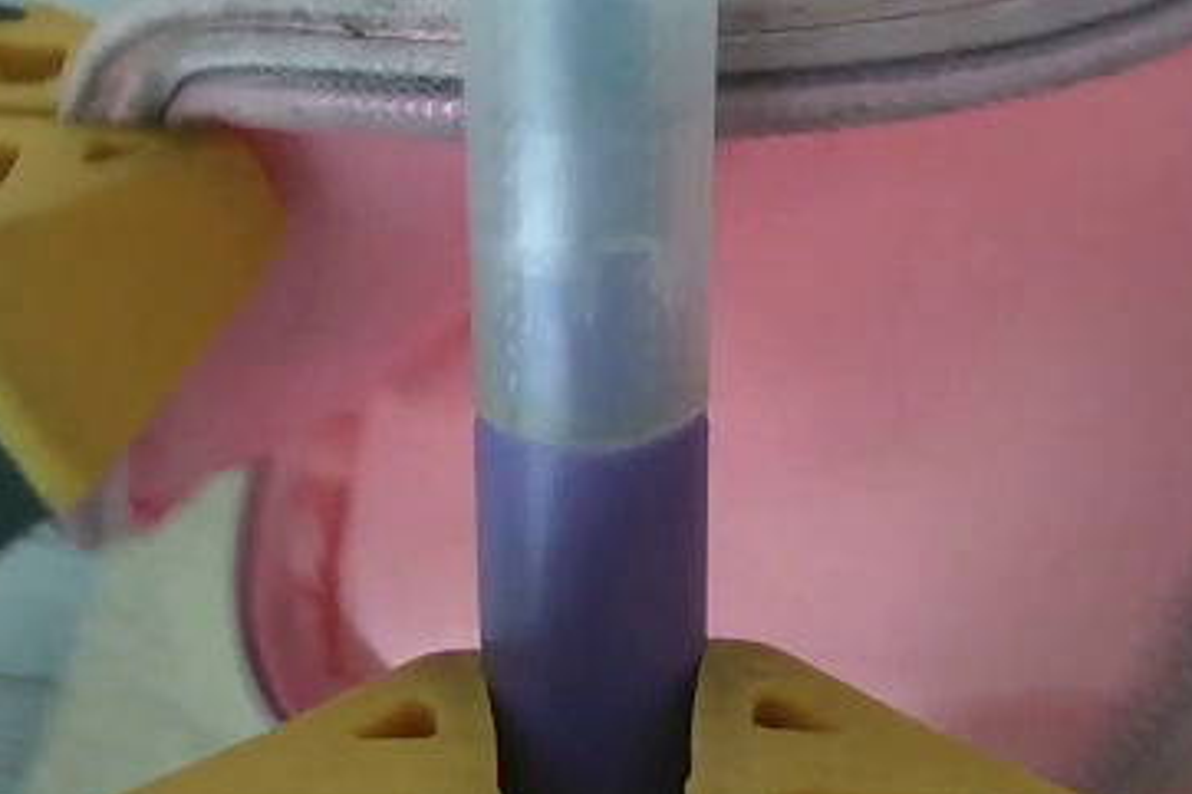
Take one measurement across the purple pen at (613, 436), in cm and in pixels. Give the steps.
True span ≈ 1.4 cm
Endpoints: (479, 436), (706, 436)
Span in the image = 706 − 479 = 227 px
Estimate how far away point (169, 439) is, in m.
0.173
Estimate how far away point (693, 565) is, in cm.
8.0
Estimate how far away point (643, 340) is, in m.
0.075
